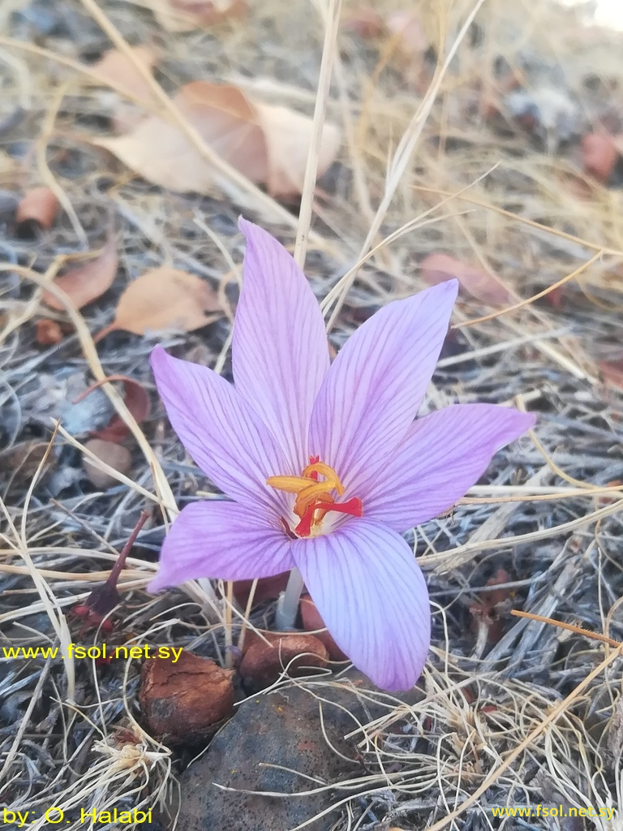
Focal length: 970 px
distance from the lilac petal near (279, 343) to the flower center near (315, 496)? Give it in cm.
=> 2.3 cm
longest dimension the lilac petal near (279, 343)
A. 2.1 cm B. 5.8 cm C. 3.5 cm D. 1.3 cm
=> C. 3.5 cm
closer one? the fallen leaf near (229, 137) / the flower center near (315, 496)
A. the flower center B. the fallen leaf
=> A. the flower center
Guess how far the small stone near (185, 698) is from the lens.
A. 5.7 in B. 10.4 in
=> A. 5.7 in
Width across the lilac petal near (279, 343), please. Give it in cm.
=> 1.4 cm
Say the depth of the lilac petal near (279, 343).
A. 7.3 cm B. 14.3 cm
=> B. 14.3 cm
